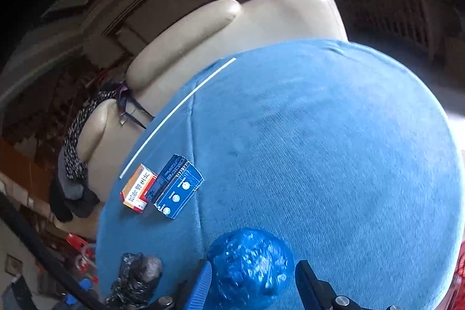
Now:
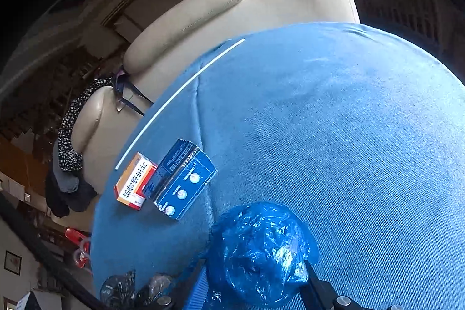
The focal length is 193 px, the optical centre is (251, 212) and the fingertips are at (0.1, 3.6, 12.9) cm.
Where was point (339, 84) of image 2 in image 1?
[304, 103]
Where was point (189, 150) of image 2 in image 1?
[181, 164]
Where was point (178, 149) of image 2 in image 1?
[174, 163]
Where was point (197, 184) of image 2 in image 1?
[188, 190]
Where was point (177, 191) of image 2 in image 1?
[172, 196]
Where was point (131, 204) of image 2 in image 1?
[135, 208]
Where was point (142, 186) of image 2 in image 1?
[144, 192]
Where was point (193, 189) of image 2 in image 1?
[185, 194]
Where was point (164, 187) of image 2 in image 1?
[162, 193]
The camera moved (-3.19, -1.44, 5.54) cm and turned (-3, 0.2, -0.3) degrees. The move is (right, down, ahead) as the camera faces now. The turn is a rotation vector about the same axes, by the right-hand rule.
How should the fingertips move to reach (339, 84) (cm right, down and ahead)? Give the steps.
Match in image 1: (304, 103)
Lens distortion: too large to triangulate
Depth by eye: about 18.7 cm
Right of the camera: about 11.3 cm
Down from the camera: about -16.3 cm
Offset = (right, down, depth) - fingertips = (11.3, -16.3, 18.7) - (0.1, 3.6, 12.9) = (11.2, -19.9, 5.8) cm
Would the fingertips close on that exact spot? no
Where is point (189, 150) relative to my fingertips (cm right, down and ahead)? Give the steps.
Match in image 1: (181, 164)
Lens distortion: small
Without the rotation = (181, 164) rotated by (3, -0.2, 0.3) degrees = (179, 153)
Disparity in x = 179 - 189 = -10 px
Pixels from centre = 179 - 251 = -72 px
Depth = (focal length * move right - pixels from centre * move ahead) / disparity = (193 * (-3.19) - (-72) * 5.54) / (-10) = (-615.67 - (-398.88)) / (-10) = -216.79 / (-10) = 21.7 cm
Right of the camera: about -7.6 cm
Down from the camera: about -7.5 cm
Offset = (right, down, depth) - fingertips = (-7.6, -7.5, 21.7) - (0.1, 3.6, 12.9) = (-7.7, -11.1, 8.8) cm
Would the fingertips close on that exact spot? no
